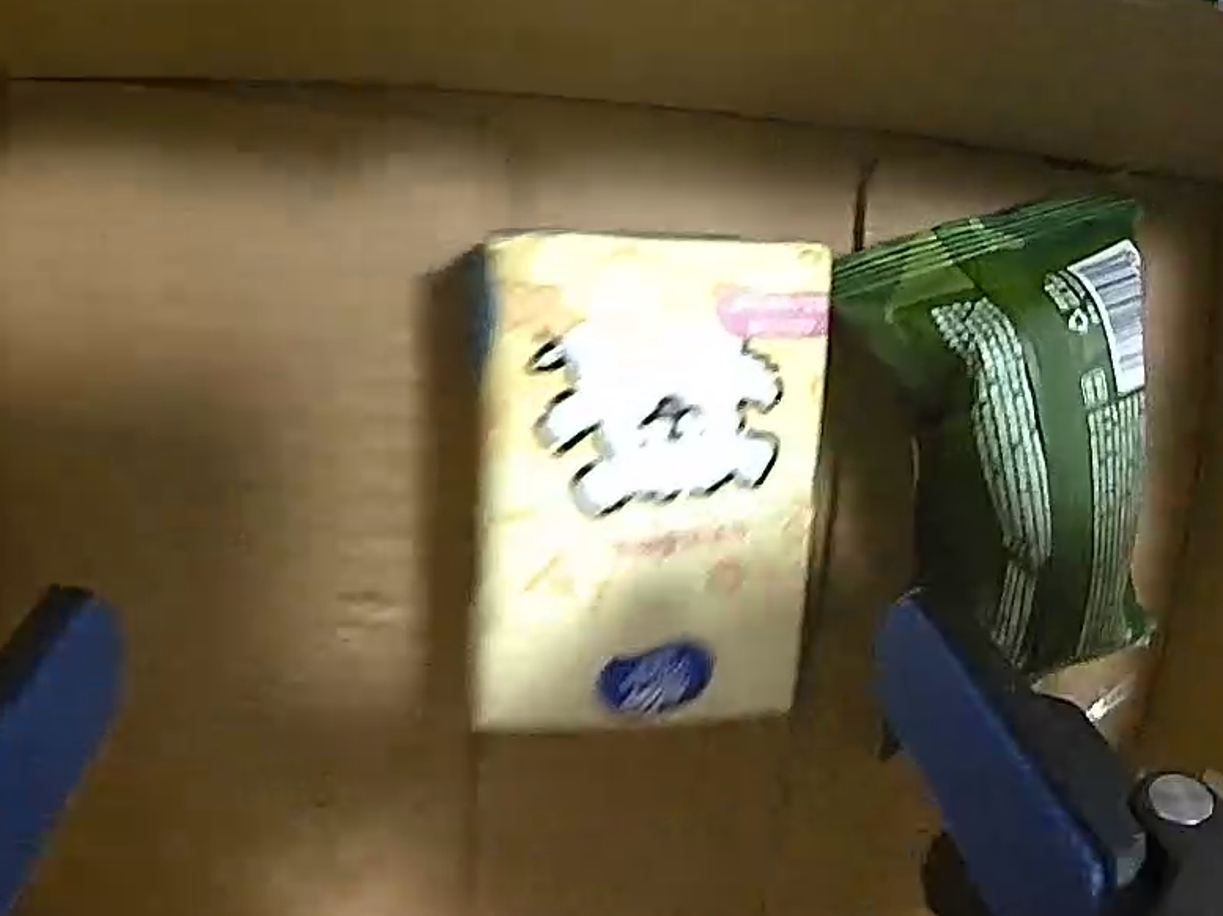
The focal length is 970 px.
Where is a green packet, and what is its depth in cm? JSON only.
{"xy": [1008, 321], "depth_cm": 16.5}
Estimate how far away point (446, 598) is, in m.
0.203
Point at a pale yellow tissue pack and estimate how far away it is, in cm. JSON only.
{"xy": [649, 378], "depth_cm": 16.0}
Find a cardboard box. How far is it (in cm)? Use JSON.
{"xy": [63, 208], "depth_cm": 19.3}
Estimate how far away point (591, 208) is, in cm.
20.1
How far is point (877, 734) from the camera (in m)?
0.213
